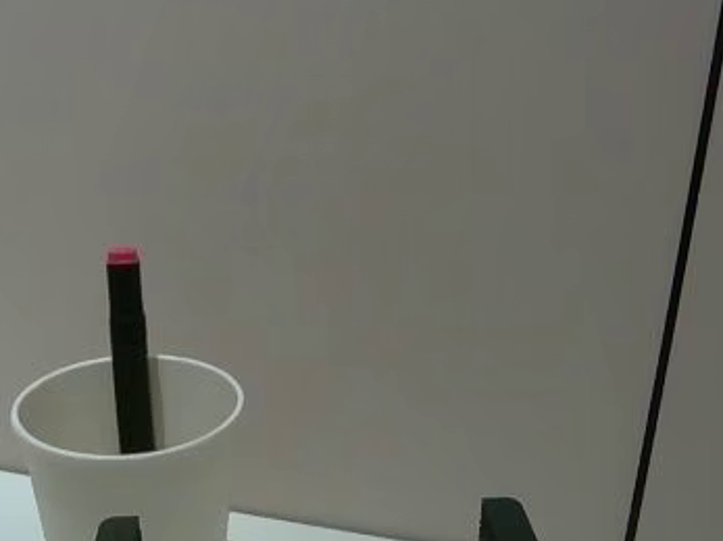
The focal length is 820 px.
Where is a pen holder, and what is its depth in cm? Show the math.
Location: (63, 417)
Opposite edges: (37, 503), (226, 526)
Span in pixels = √((226 − 37)² + (526 − 503)²) = 190 px
Actual span ≈ 7.3 cm
Distance = focal length × actual span / span in pixels = 820 × 7.3 / 190 = 31.5 cm
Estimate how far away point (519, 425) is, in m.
0.388
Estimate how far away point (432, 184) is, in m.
0.357
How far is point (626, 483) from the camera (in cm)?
38.4
